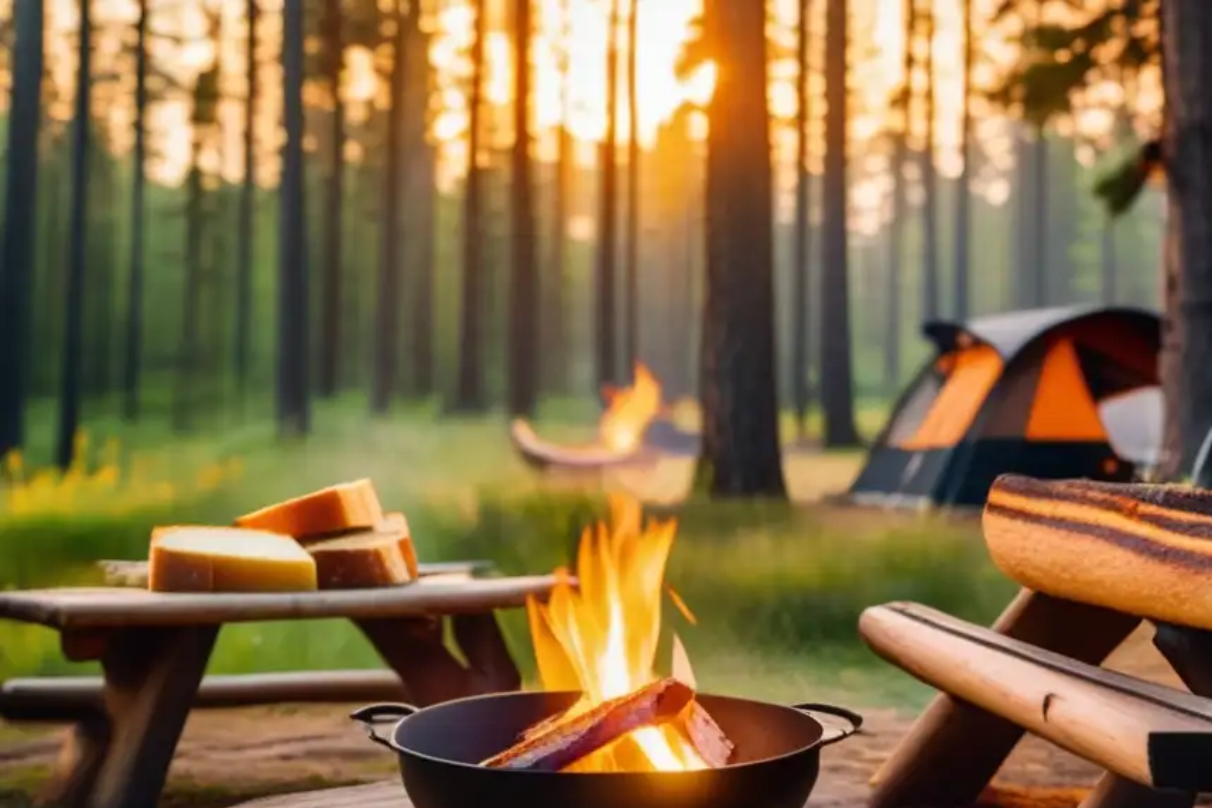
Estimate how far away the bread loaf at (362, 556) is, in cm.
496.5
